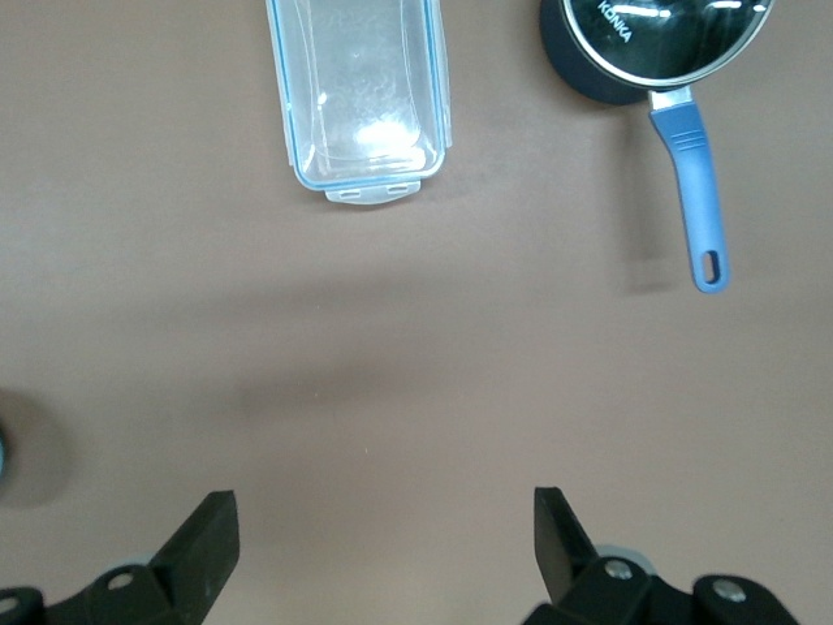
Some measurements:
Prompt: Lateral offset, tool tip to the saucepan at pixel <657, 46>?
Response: Maybe 21 cm right.

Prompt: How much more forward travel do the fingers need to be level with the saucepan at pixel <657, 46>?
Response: About 27 cm, forward only.

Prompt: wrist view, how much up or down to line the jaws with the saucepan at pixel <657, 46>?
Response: 25 cm up in the tool frame.

